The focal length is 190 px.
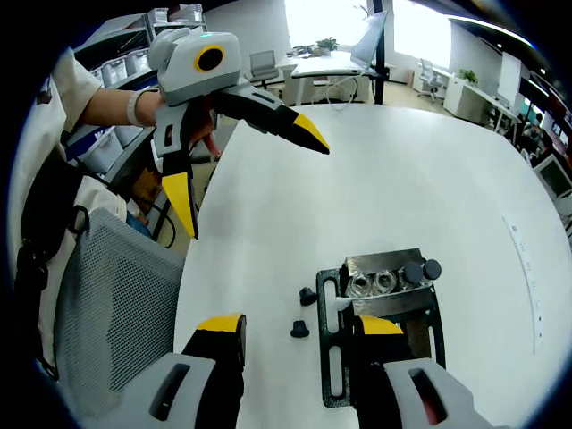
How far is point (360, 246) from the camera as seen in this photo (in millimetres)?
215

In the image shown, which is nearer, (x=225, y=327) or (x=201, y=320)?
(x=225, y=327)

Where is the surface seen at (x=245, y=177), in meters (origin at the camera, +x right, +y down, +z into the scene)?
(-0.086, -0.086, 0.315)

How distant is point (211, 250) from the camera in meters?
0.240

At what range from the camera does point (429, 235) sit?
0.678 ft

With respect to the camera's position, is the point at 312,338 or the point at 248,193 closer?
the point at 312,338

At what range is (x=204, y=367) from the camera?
4.9 centimetres

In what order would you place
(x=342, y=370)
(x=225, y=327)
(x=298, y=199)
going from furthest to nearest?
(x=298, y=199) → (x=342, y=370) → (x=225, y=327)

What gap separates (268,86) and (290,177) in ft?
12.399

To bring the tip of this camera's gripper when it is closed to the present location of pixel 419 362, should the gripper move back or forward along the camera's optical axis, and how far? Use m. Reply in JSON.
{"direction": "back", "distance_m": 0.078}

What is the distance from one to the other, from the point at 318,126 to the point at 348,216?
26.3 cm

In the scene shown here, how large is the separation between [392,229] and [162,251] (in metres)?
0.327

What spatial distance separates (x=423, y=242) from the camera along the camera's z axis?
0.203 metres

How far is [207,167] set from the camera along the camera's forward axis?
167.3cm

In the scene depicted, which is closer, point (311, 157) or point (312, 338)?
point (312, 338)

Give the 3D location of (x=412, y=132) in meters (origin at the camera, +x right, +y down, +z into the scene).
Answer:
(0.283, -0.226, 0.350)

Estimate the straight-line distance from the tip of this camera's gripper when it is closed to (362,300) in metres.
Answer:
0.056

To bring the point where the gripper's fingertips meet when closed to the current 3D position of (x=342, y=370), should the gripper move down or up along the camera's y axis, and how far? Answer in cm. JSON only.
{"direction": "down", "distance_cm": 7.6}

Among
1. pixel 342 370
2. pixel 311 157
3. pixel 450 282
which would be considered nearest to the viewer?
pixel 342 370

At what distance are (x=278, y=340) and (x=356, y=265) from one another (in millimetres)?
108

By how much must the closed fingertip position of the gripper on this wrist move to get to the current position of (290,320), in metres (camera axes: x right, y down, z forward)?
(-0.009, 0.035, 0.054)

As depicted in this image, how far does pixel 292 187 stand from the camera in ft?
0.934

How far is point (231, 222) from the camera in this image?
262 millimetres

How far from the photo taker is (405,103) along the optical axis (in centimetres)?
202.5

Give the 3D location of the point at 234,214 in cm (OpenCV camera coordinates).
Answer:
(-8.9, -1.9, 27.1)

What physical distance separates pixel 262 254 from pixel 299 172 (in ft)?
0.493

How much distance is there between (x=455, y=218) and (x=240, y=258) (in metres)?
0.317
